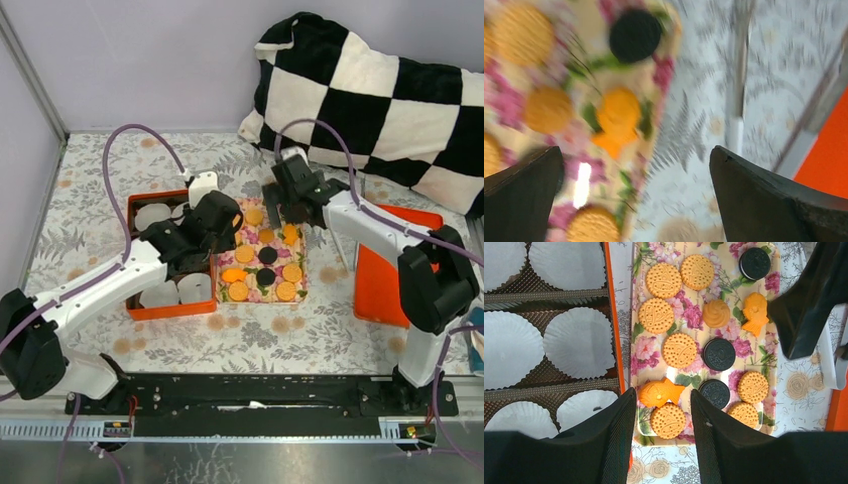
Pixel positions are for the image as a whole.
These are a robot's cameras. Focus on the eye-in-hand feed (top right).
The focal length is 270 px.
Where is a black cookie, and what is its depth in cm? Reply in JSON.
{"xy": [636, 35], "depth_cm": 22.2}
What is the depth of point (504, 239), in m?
0.088
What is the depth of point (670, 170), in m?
0.260
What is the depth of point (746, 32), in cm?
24.6
